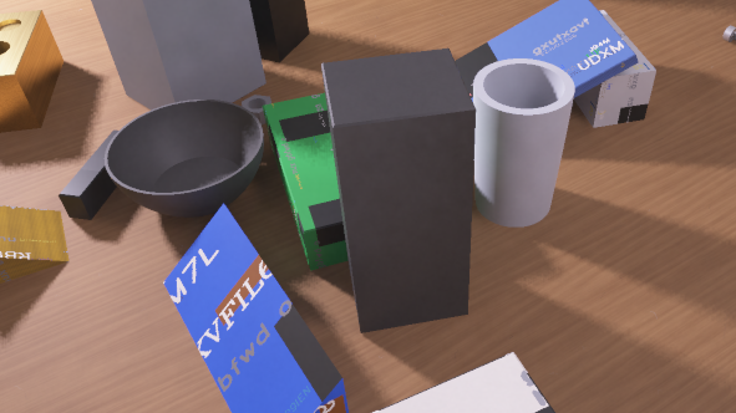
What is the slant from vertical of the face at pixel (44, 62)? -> 0 degrees
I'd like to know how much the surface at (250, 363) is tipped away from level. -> 40 degrees
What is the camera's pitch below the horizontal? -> 43 degrees
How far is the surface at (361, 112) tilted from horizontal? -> 0 degrees
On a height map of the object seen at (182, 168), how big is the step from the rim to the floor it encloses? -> 31mm
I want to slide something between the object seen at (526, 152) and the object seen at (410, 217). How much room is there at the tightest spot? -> 30mm
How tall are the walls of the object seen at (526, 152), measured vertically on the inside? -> 74mm
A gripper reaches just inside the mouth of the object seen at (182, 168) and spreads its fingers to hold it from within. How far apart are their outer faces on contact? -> 84mm
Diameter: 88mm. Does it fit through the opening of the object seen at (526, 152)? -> No
